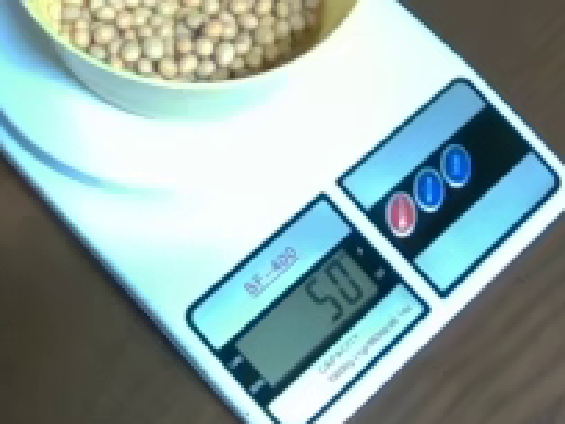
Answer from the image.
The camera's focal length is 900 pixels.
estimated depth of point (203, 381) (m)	0.308
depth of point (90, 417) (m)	0.298
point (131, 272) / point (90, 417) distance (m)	0.051
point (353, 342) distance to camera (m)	0.305
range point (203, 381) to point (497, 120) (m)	0.144
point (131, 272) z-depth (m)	0.298
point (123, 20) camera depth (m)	0.299
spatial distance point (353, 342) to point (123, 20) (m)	0.132
